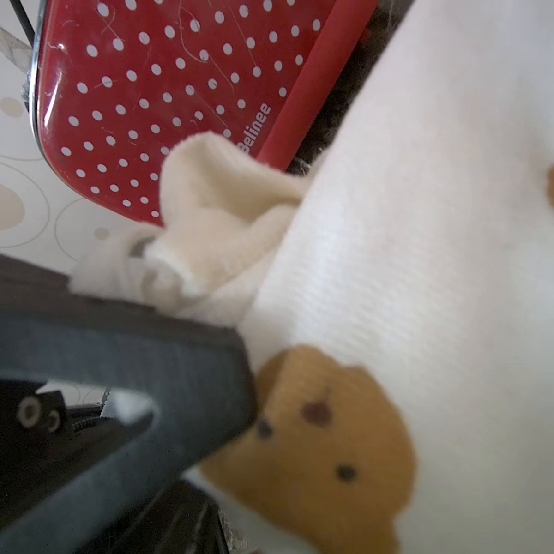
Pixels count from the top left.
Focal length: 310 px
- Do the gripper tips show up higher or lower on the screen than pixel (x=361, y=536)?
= higher
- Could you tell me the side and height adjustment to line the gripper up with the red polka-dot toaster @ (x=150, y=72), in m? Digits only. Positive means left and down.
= 0.106, -0.110
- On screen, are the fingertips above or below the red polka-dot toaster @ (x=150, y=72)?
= below
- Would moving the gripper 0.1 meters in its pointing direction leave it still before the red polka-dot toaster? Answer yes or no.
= yes
